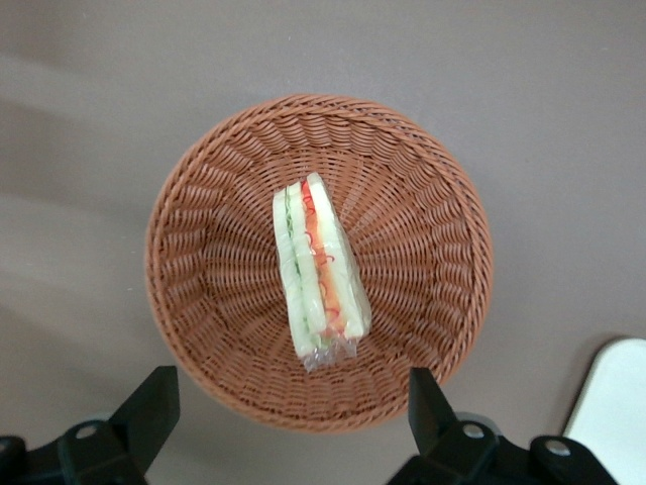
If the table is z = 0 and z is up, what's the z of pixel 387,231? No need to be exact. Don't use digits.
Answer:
Two centimetres.
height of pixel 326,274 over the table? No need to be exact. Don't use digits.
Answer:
Ten centimetres.
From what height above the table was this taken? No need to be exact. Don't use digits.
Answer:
Thirty-seven centimetres.
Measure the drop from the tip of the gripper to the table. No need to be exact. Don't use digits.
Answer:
Twenty-two centimetres.
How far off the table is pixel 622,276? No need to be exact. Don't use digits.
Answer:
Zero centimetres.
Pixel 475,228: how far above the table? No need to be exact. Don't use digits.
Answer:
Six centimetres.
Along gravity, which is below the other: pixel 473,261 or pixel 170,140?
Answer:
Pixel 170,140.
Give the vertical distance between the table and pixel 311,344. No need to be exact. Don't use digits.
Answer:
Thirteen centimetres.
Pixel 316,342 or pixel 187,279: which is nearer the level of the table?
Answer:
Pixel 187,279.
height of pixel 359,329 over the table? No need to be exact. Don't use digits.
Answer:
Thirteen centimetres.
